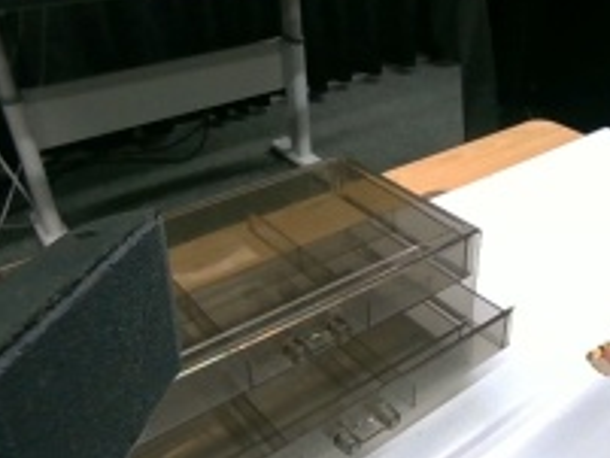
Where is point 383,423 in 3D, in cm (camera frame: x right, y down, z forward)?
(4.0, 9.6, 32.1)

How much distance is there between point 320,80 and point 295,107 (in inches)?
29.24

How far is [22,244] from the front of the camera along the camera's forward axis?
5.988ft

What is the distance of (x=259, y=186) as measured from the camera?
0.439 metres

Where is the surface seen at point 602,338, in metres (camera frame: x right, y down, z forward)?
(0.208, 0.076, 0.432)

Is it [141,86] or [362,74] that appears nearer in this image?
[141,86]

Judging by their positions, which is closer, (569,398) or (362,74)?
(569,398)

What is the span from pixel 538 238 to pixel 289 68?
4.798 ft

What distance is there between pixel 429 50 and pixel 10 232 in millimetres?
1895

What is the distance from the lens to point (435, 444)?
37.0cm

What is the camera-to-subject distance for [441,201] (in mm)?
619

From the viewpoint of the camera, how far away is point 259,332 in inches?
12.33

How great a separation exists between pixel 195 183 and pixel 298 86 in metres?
0.414

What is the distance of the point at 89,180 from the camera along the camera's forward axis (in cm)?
209.7

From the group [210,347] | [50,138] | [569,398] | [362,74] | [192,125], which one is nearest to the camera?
[210,347]

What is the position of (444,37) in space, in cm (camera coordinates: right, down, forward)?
(62.8, -85.3, 292.8)

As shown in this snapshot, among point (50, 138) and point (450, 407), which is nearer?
point (450, 407)

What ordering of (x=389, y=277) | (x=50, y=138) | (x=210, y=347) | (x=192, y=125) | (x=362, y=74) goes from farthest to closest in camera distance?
(x=362, y=74), (x=192, y=125), (x=50, y=138), (x=389, y=277), (x=210, y=347)

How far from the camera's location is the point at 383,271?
34.9cm

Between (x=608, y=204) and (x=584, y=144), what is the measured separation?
0.462ft

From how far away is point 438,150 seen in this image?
6.968 ft

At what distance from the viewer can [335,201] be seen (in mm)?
455

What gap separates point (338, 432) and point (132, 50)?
78.32 inches
